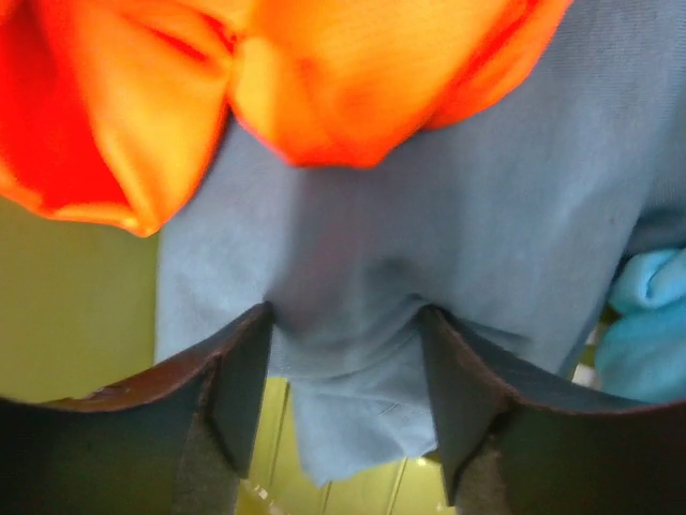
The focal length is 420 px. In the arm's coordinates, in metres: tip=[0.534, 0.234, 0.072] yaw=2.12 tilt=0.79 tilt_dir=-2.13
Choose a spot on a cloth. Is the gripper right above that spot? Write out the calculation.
Cloth: at (501, 217)
Going straight down, the gripper lands at: (344, 311)
Gap right in the image ≈ 0.051 m
Gap up in the image ≈ 0.036 m
Image right, in the arm's axes = (cos(yaw), sin(yaw)) = (cos(2.12), sin(2.12)) = (-0.522, 0.853)
Image up, in the arm's axes = (-sin(yaw), cos(yaw)) = (-0.853, -0.522)
Move = gap right × image right + gap up × image up = 0.051 × (-0.522, 0.853) + 0.036 × (-0.853, -0.522) = (-0.057, 0.025) m
New position = tip + move = (0.534, 0.234) + (-0.057, 0.025) = (0.477, 0.259) m
Distance to move = √((-0.057)² + 0.025²) = 0.062 m
Lined up (within 0.02 m)? 0.062 ≥ 0.02, so no
